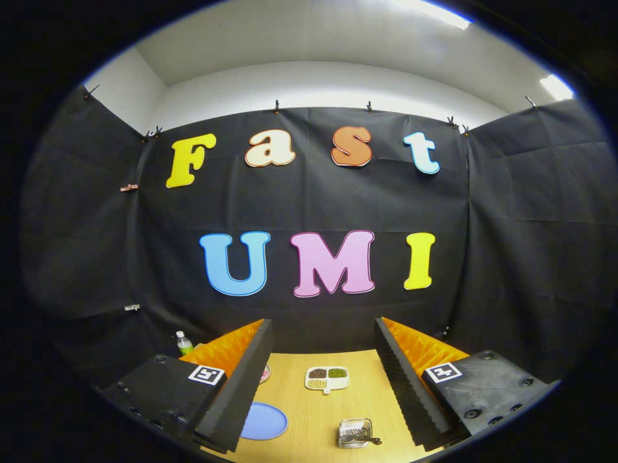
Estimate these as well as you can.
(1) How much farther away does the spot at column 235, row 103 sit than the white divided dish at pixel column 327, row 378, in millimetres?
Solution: 336 mm
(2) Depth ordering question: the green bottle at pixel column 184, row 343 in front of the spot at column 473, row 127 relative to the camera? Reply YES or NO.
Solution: YES
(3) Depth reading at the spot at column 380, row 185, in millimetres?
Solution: 884 mm
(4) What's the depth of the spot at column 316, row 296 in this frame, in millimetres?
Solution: 892 mm
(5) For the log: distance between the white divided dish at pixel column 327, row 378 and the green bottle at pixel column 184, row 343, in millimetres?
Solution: 566 mm
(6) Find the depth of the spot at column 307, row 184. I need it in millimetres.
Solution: 856 mm
